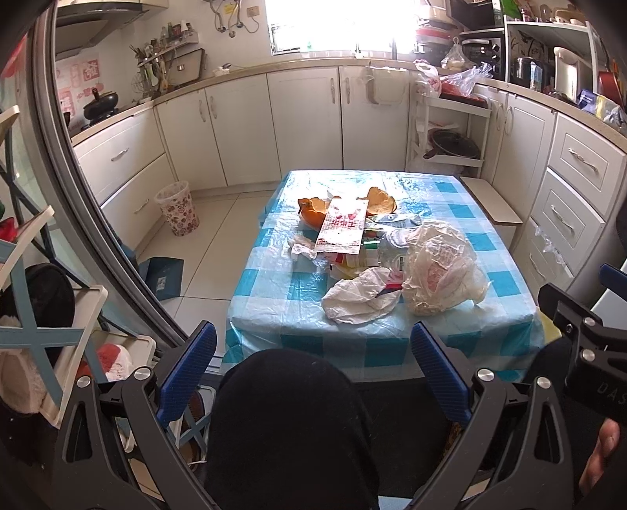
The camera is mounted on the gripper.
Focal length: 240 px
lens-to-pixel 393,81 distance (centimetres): 84.9
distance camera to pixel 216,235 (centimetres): 119.6
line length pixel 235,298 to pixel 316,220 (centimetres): 19.5
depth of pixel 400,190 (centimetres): 55.1
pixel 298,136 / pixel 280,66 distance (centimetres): 41.6
